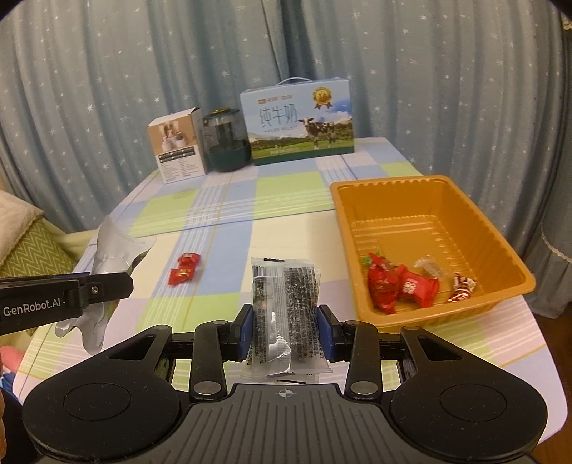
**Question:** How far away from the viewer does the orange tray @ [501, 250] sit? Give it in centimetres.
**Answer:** 25.7 cm

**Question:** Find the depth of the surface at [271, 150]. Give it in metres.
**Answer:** 0.678 m

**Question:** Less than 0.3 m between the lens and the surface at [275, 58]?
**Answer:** nope

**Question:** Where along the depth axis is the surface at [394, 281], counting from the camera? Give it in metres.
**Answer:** 0.272 m

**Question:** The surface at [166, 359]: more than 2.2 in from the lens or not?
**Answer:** yep

